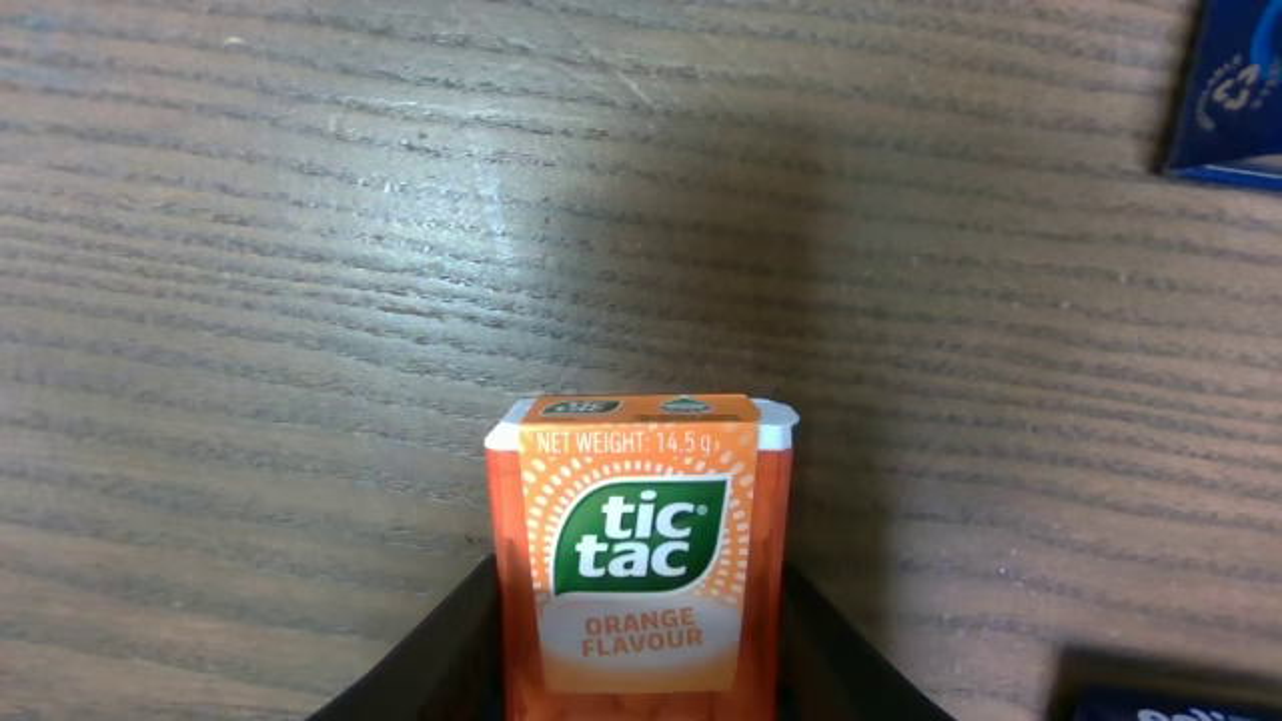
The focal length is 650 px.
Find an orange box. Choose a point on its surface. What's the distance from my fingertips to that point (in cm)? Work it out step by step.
Where the fingertips would meet: at (628, 602), depth ~ 9.6 cm
Orange box: at (637, 479), depth ~ 7.2 cm
Ahead = object depth - fingertip depth = 7.2 - 9.6 = -2.4 cm
Right of the fingertips ~ 0.1 cm
Down from the fingertips ~ -2.3 cm
Total distance = sqrt(ahead**2 + right**2 + down**2) = sqrt((-2.4)**2 + 0.1**2 + (-2.3)**2) = 3.3 cm
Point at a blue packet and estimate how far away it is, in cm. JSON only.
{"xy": [1226, 151], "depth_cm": 8.0}
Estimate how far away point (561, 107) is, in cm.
8.7
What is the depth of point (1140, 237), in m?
0.091
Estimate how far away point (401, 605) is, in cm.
9.7
